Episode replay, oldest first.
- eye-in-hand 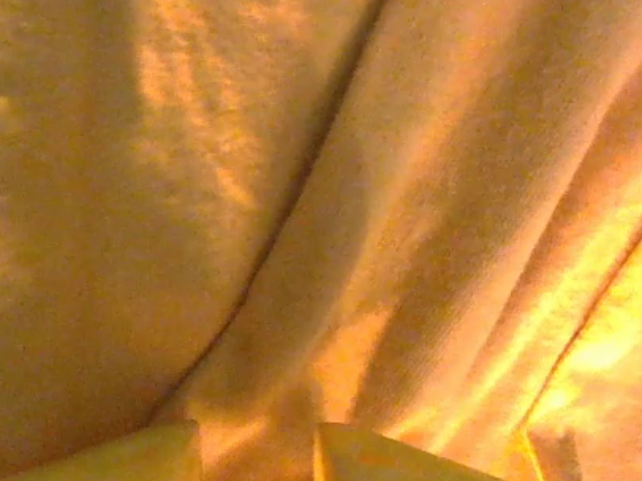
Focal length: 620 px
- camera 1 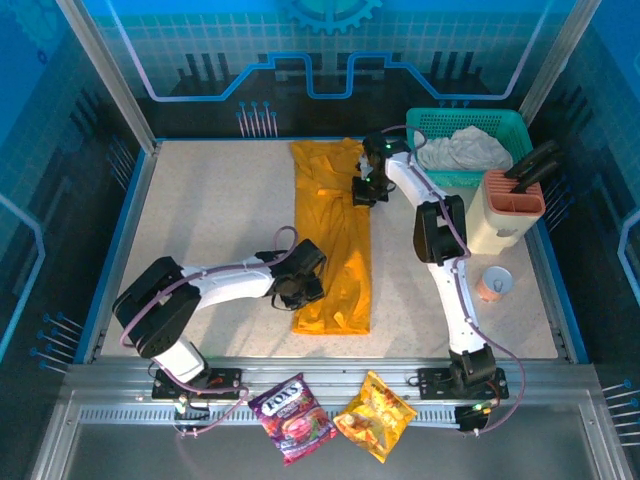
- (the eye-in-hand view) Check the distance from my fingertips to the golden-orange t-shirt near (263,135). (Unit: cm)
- 4.8 centimetres
